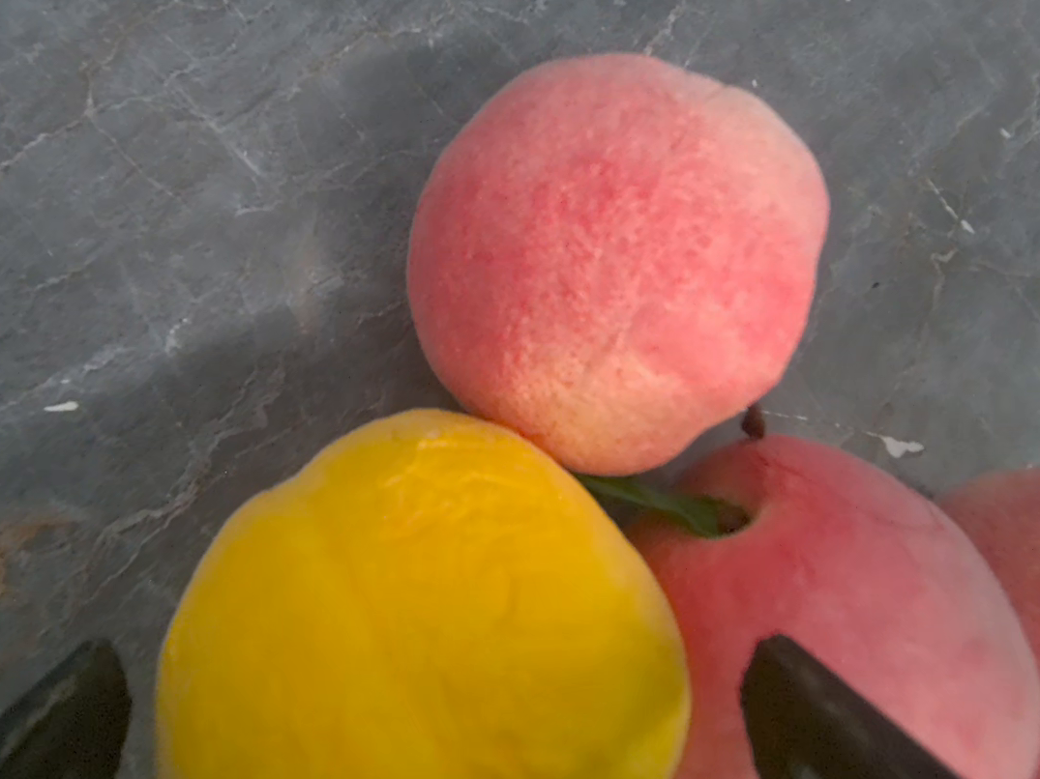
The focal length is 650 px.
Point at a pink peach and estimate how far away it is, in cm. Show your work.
Location: (622, 205)
Opposite edges: (421, 197), (802, 329)
Size in the image = sqrt((802 - 421)^2 + (329 - 197)^2) = 403 px
True size ≈ 6.7 cm
Distance from the camera = focal length * true size / size in the image = 650 * 6.7 / 403 = 10.8 cm
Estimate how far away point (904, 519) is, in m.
0.11
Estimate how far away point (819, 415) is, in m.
0.19
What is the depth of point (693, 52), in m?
0.21
